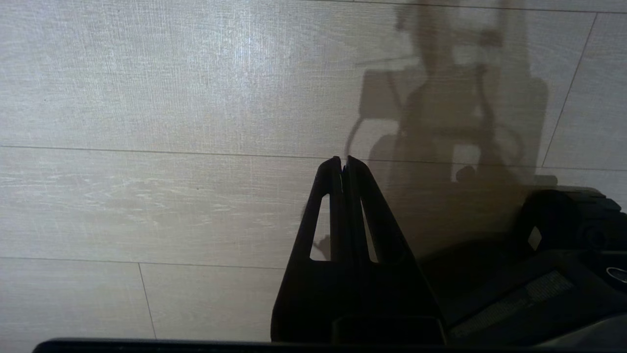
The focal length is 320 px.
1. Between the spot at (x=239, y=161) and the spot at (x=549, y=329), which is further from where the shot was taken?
the spot at (x=239, y=161)
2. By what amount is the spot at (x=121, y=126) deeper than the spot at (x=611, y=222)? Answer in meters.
0.065 m
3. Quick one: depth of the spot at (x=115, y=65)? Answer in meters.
0.397 m
